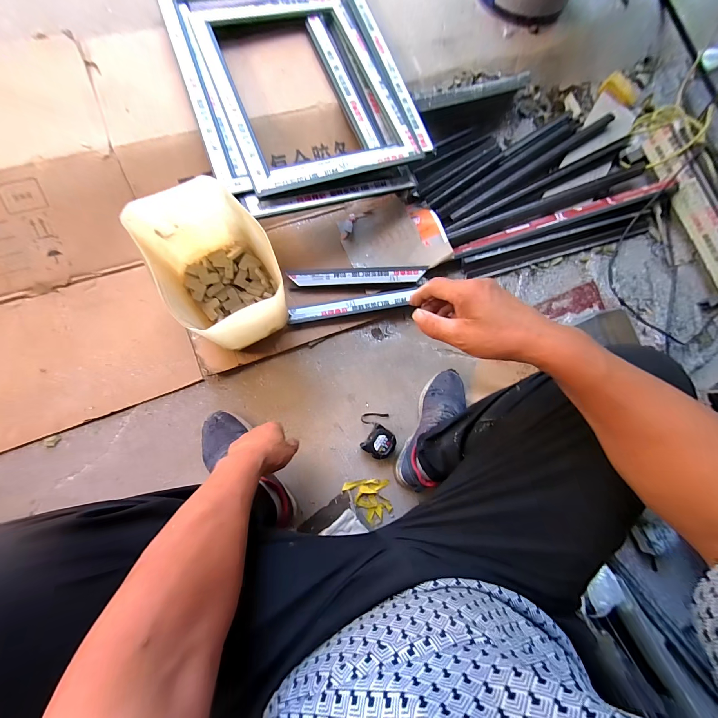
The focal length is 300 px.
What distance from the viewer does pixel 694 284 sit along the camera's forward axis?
89.5cm

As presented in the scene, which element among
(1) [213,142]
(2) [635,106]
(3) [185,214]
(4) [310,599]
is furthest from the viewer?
(2) [635,106]

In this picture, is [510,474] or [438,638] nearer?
[438,638]

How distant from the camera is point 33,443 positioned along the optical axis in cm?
60.8

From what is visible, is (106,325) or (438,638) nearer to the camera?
(438,638)

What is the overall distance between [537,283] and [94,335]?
3.497 feet

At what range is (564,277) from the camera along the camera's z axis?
838 millimetres

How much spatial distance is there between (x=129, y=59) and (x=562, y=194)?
1076 millimetres

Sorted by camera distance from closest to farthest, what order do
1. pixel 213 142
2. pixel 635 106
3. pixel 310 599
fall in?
pixel 310 599
pixel 213 142
pixel 635 106

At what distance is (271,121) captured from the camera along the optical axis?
2.227 feet

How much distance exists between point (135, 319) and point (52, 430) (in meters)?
0.271

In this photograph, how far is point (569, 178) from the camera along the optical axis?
32.72 inches

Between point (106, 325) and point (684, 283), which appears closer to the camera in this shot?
point (106, 325)

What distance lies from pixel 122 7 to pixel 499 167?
95.3 cm

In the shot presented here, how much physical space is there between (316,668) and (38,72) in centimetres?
111.4

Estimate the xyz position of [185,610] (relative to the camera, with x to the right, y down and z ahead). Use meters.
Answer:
(-0.129, 0.188, 0.227)

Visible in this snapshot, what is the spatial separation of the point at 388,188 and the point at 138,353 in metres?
0.650

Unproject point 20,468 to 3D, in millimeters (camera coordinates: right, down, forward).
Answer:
(-660, 214, 594)

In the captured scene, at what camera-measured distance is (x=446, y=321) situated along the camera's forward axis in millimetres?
336

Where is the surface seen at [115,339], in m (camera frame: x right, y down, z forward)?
(-0.515, -0.042, 0.645)

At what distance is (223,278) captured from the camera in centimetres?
66.2

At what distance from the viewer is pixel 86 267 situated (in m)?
0.639

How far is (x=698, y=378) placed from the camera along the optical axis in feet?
2.862
